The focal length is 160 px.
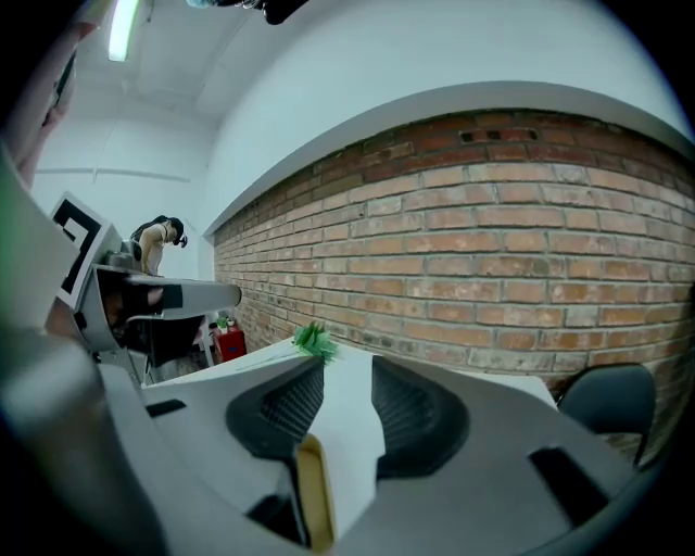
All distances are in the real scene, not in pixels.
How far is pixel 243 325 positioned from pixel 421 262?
4.175ft

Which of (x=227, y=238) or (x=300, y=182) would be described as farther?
(x=227, y=238)

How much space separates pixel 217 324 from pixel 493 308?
5.129ft

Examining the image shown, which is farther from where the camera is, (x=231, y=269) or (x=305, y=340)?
(x=231, y=269)

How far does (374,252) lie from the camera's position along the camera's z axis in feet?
1.548

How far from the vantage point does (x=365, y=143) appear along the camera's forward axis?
0.459 meters

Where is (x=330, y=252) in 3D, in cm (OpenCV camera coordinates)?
(-6.1, -8.3, 56.6)

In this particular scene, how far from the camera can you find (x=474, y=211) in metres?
0.316

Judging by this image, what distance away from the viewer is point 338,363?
43.0 centimetres

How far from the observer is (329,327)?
0.587 meters

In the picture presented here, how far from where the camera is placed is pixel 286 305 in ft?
2.417

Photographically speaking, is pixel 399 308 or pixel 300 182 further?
pixel 300 182

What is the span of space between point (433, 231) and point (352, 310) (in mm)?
334

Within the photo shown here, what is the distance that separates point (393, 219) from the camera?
1.420 feet

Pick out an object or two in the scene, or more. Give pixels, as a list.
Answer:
- container [313,506]

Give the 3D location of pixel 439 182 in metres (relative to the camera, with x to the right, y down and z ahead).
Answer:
(0.232, -0.238, 0.354)

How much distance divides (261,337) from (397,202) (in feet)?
3.408

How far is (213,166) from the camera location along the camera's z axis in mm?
1188
